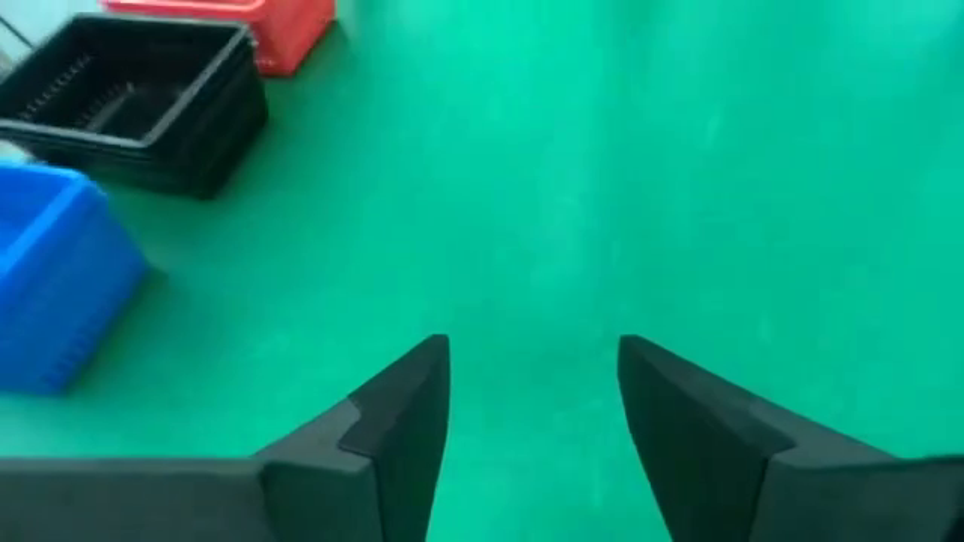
<question>The red basket at column 289, row 23 sits toward which compass direction, east or west, if this photo was taken with the camera level and looking north? Answer in JSON.</question>
<answer>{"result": "west"}</answer>
<question>For a person standing where the camera is and facing the same way, which hand, left or right, is farther from the black basket at column 131, row 98? Answer in JSON.</question>
<answer>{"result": "right"}</answer>
